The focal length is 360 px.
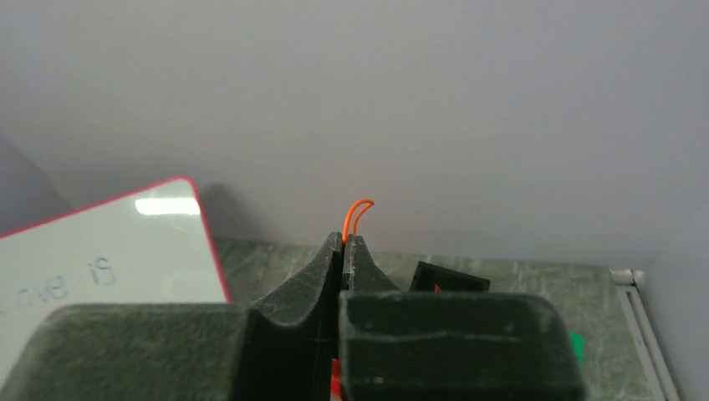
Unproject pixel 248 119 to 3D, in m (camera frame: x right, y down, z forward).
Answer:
(-0.174, -0.123, 0.560)

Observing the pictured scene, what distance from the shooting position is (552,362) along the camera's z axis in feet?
0.100

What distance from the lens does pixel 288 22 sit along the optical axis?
43.9cm

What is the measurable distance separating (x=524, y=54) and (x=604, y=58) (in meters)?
0.086

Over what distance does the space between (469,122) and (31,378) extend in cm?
51.5

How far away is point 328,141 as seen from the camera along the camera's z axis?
0.567 m

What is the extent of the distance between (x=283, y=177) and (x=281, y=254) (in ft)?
0.648

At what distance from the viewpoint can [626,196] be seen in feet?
1.776

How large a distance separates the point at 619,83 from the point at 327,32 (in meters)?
0.352

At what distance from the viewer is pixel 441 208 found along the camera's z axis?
0.631 metres

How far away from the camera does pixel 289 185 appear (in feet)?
2.151

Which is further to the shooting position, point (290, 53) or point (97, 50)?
point (97, 50)

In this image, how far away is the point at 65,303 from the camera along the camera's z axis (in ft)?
1.949

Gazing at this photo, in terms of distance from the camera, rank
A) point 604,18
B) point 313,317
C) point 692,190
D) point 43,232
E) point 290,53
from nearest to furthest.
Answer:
1. point 313,317
2. point 604,18
3. point 290,53
4. point 692,190
5. point 43,232

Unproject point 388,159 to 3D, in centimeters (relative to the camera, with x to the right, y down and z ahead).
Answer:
(4.3, -6.2, 57.2)

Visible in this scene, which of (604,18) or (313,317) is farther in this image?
(604,18)

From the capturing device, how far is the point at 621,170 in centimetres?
51.0
